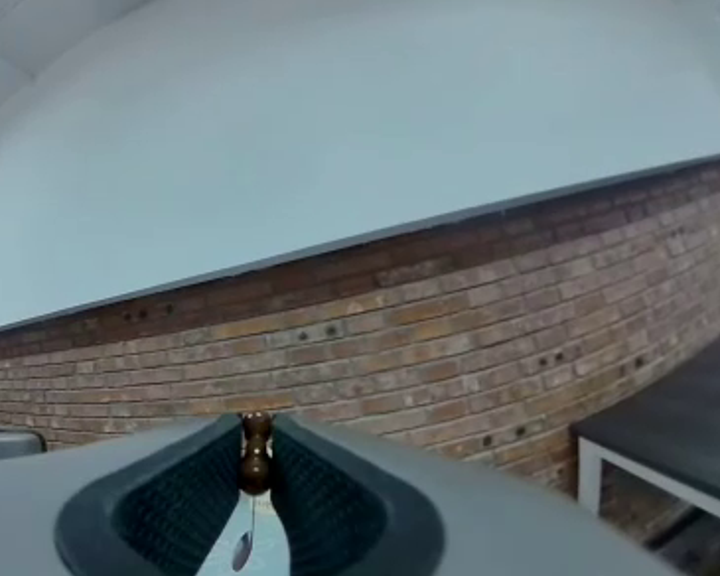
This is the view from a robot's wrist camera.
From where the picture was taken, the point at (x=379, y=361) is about eighty-six centimetres away.
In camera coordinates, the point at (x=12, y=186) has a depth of seventy-six centimetres.
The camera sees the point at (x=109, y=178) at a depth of seventy-eight centimetres.
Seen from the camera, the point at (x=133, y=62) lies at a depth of eighty-six centimetres.
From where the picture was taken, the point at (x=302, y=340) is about eighty-seven centimetres away.
